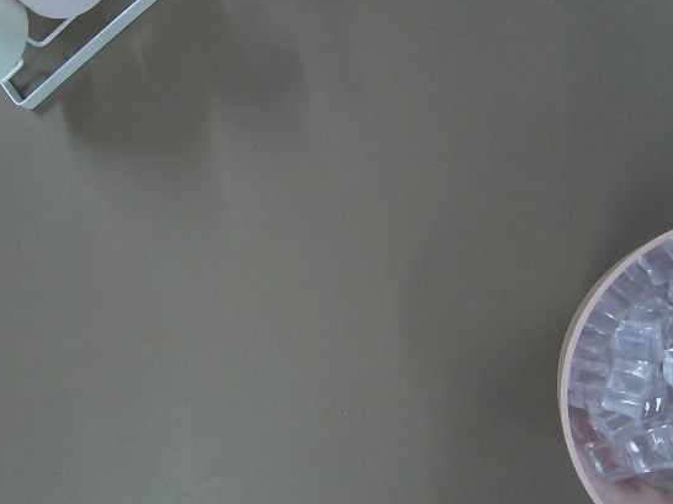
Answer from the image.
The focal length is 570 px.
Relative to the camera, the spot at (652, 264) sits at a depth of 0.320 meters.
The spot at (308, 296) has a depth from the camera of 0.425 meters.
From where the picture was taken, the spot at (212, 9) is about 0.432 meters away.
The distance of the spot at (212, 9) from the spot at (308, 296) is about 0.229 meters.
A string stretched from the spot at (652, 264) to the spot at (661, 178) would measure 0.106 meters.
